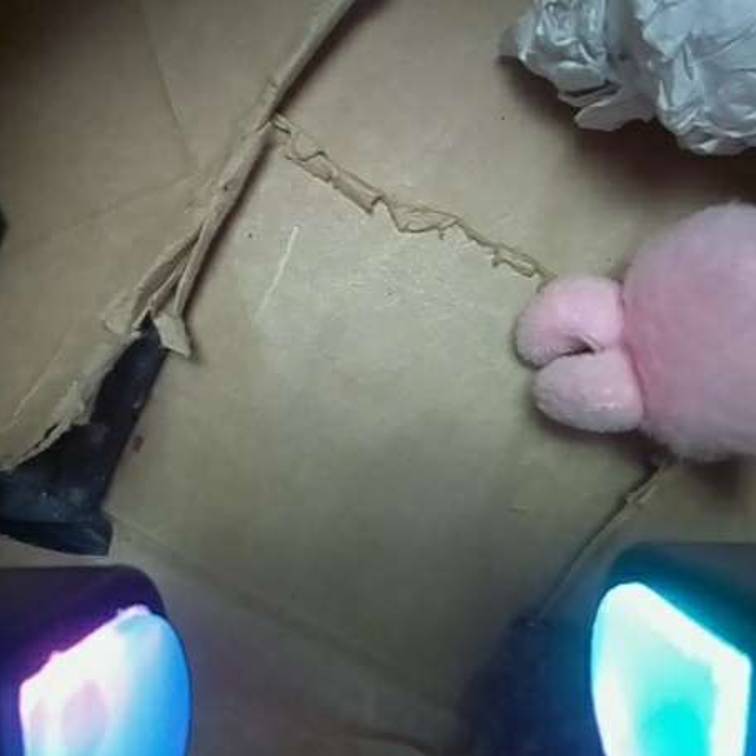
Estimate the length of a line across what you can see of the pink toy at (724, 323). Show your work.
Physical span ≈ 4.1 cm
Edge pixels: (700, 460), (746, 206)
Span in the image = √((746 − 700)² + (460 − 206)²) = 258 px
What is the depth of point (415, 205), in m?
0.114
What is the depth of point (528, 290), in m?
0.114
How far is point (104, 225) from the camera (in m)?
0.118
